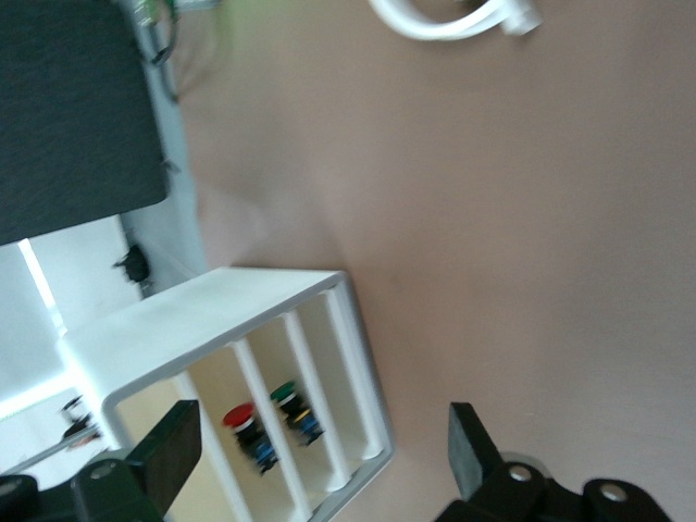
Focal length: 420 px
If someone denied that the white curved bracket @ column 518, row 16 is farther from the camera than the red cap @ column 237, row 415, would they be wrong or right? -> Right
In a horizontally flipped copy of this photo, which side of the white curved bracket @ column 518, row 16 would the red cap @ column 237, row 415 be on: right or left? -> Right
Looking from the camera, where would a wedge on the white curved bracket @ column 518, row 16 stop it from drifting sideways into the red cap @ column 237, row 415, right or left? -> Left
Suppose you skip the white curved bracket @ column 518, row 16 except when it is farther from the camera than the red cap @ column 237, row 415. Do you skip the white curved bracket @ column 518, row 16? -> Yes
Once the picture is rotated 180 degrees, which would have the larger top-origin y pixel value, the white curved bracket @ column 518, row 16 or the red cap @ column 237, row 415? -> The white curved bracket
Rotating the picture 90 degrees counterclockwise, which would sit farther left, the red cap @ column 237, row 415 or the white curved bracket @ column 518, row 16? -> The white curved bracket
